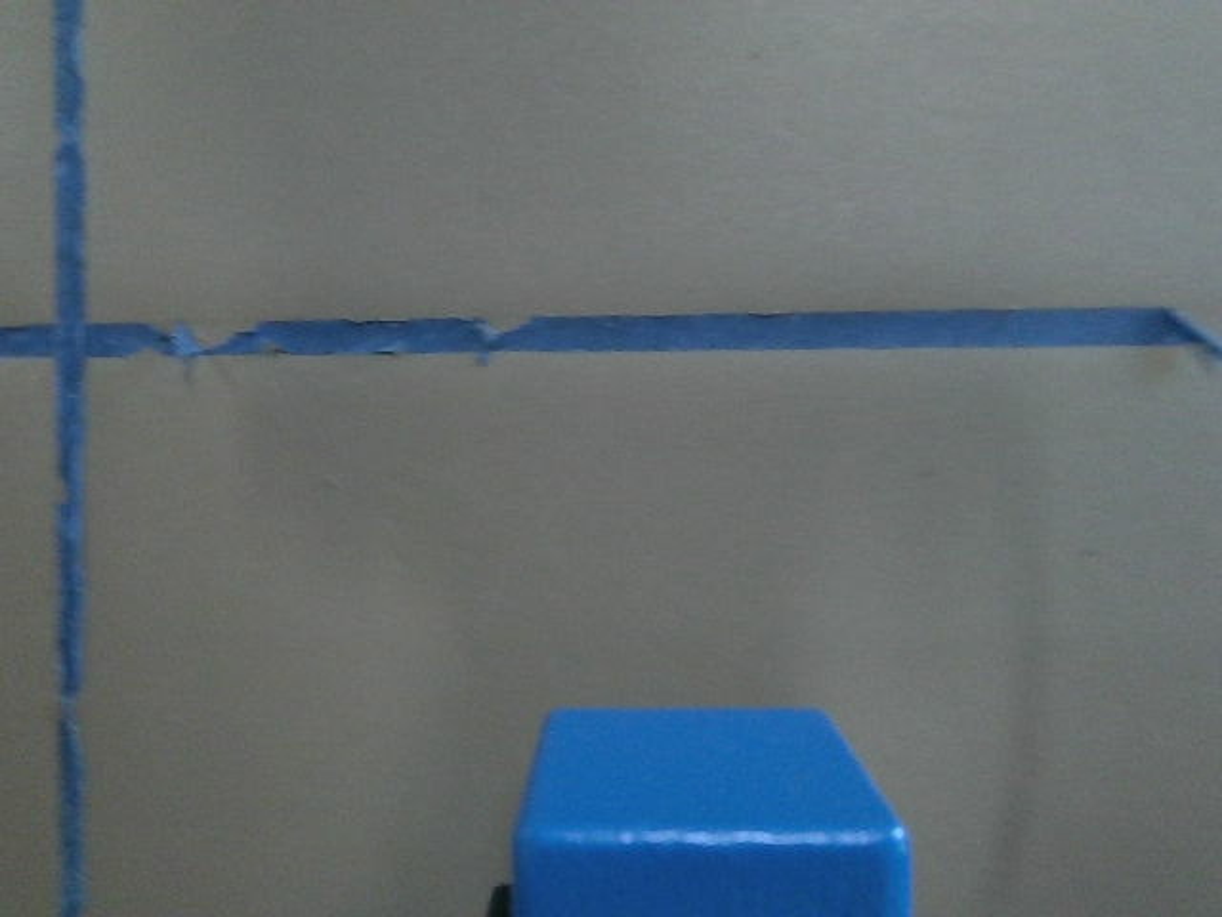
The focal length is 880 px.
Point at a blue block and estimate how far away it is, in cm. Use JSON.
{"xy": [631, 849], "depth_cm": 12.4}
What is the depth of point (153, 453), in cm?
26.0
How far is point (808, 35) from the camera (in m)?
0.24
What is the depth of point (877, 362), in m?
0.24
